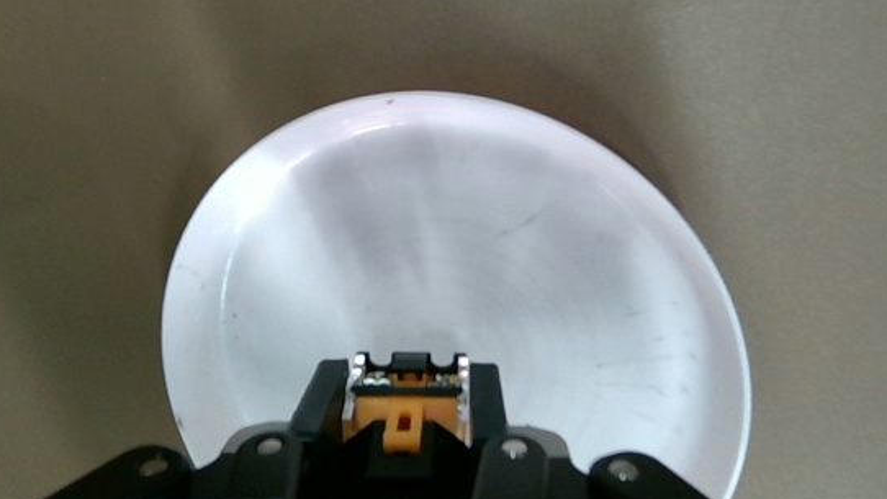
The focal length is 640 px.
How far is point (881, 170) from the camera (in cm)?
17.6
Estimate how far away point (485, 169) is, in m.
0.193
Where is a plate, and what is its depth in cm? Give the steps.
Pixel: (441, 224)
Edge pixels: (171, 266), (734, 310)
Apparent size = sqrt((734 - 171)^2 + (310 - 266)^2) = 565 px
Real size: about 17.4 cm
Depth = focal length * real size / apparent size = 640 * 17.4 / 565 = 19.7 cm
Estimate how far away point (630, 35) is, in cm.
18.2
